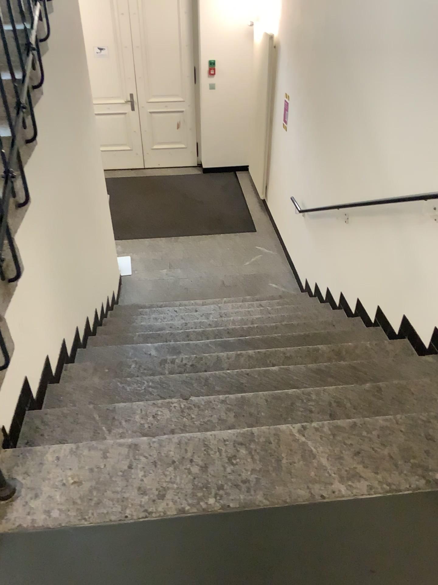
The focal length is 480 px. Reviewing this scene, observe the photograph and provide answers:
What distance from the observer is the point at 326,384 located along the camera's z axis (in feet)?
7.25

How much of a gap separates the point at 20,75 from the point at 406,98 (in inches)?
76.3

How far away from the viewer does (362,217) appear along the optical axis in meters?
3.35

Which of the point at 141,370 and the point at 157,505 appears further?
the point at 141,370

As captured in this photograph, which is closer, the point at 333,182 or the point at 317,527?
the point at 317,527

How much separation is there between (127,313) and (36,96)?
7.59 ft

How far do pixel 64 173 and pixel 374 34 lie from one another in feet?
6.69

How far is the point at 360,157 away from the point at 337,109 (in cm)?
61

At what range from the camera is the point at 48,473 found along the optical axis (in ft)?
5.11

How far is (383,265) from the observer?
119 inches

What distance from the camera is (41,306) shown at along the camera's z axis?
2141 mm

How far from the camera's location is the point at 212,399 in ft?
6.90

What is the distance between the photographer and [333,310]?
158 inches

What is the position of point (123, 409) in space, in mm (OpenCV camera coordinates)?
(-399, 516, 2037)

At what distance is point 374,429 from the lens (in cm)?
175

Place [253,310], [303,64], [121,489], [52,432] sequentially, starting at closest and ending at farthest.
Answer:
[121,489]
[52,432]
[253,310]
[303,64]

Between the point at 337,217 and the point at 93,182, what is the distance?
75.7 inches

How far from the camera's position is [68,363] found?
104 inches

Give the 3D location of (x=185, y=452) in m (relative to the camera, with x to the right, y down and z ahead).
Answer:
(-0.11, 0.56, 1.64)

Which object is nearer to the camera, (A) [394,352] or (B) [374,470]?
(B) [374,470]

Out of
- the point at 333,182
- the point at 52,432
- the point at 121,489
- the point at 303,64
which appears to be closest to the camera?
the point at 121,489

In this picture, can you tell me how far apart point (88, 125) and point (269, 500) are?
3.12 metres

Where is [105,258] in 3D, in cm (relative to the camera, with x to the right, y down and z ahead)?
(-92, -23, 393)
